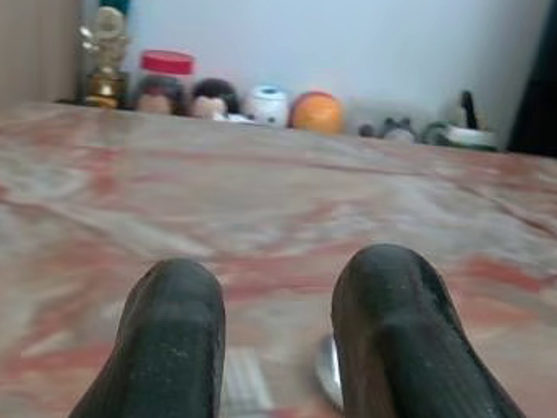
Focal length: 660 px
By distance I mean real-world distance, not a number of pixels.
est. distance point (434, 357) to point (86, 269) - 361 millimeters
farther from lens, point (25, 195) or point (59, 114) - Point (59, 114)
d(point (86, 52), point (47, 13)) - 196 millimeters
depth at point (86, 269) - 405 millimeters
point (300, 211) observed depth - 547 millimeters
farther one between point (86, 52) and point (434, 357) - Point (86, 52)
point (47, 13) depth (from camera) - 1036 millimeters
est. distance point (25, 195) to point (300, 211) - 222 millimeters
